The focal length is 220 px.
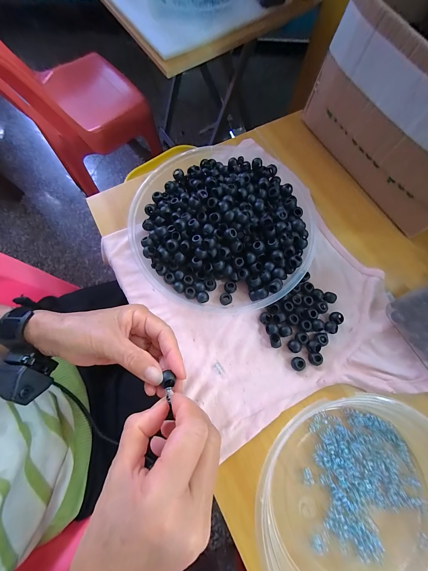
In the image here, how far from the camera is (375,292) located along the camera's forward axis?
285mm

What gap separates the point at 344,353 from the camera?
264mm

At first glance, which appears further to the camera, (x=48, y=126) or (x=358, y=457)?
(x=48, y=126)

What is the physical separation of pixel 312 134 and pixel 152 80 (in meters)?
0.795

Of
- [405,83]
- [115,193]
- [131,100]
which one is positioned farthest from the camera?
[131,100]

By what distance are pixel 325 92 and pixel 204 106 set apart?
3.839ft

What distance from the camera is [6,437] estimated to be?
0.231m

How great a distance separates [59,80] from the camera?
735 mm

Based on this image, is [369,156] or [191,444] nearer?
[191,444]

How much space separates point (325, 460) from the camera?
9.06 inches

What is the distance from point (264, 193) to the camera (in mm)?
292

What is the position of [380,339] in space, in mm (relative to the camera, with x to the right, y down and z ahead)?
(203, 66, 269)

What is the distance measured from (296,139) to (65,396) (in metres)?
0.533

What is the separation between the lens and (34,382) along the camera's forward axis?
213mm

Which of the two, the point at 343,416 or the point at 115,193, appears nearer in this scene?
the point at 343,416

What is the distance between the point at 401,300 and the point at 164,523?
0.305 meters

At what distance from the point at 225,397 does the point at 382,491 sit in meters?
0.180

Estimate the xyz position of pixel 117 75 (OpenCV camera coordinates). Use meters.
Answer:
(-0.316, -0.687, 0.719)

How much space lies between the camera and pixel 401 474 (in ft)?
0.747

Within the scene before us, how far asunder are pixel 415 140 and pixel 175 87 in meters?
0.916

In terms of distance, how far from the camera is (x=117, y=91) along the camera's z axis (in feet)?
2.506

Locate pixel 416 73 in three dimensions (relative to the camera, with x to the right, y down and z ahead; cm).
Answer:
(19.8, -20.7, 21.5)

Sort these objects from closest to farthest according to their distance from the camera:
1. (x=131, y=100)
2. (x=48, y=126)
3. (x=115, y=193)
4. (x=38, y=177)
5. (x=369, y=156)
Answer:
(x=369, y=156) → (x=115, y=193) → (x=48, y=126) → (x=131, y=100) → (x=38, y=177)
